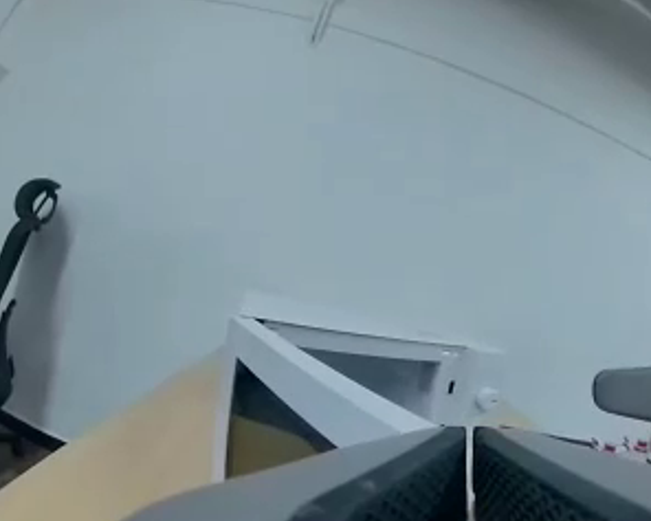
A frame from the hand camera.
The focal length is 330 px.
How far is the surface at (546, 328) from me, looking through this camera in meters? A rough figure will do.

1.3 m

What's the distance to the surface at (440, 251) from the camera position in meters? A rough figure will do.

1.4 m

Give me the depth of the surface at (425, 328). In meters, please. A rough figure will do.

1.4 m

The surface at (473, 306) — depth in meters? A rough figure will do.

1.4 m

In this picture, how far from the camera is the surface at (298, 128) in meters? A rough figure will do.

1.5 m

